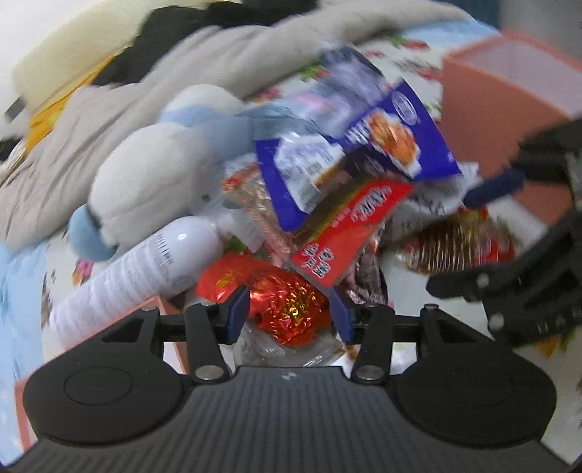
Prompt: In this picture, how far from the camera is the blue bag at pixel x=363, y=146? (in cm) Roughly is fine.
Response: 21

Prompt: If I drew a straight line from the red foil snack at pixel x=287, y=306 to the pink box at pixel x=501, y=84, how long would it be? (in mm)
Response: 258

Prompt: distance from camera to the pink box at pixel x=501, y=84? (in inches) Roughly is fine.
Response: 6

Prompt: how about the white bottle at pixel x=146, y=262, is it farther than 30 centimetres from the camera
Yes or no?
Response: No

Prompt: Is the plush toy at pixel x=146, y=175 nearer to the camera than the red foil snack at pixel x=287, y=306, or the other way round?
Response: red foil snack

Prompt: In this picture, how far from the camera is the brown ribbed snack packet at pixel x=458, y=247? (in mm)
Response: 203

